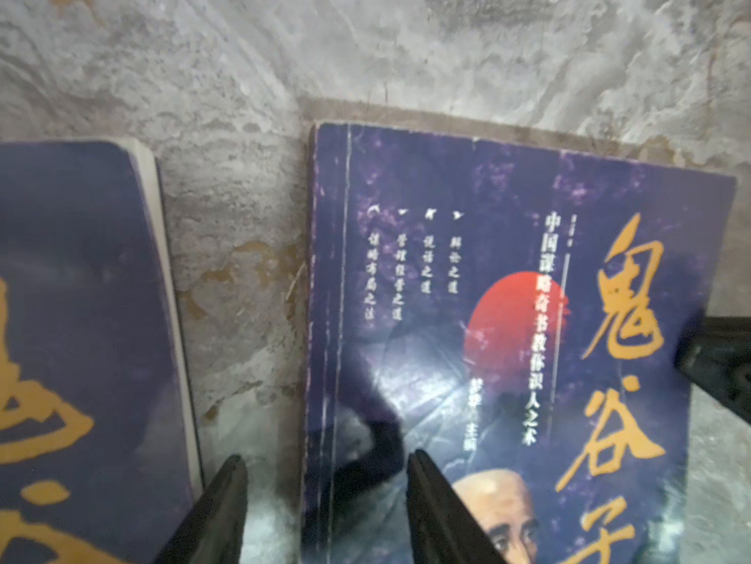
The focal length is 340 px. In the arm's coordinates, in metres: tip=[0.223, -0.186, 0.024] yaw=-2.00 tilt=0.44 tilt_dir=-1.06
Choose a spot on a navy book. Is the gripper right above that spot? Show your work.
Navy book: at (511, 271)
Where the gripper would land: (326, 463)
Offset right in the image ≈ 0.057 m
Offset up in the image ≈ 0.049 m
Image right, in the arm's axes = (cos(yaw), sin(yaw)) = (cos(-2.00), sin(-2.00)) = (-0.416, -0.909)
Image up, in the arm's axes = (-sin(yaw), cos(yaw)) = (0.909, -0.416)
Move = offset right × image right + offset up × image up = 0.057 × (-0.416, -0.909) + 0.049 × (0.909, -0.416) = (0.021, -0.072) m
New position = tip + move = (0.223, -0.186) + (0.021, -0.072) = (0.244, -0.258) m
Length of the move = √(0.021² + (-0.072)²) = 0.075 m
Lined up (within 0.02 m)? 0.075 ≥ 0.02, so no
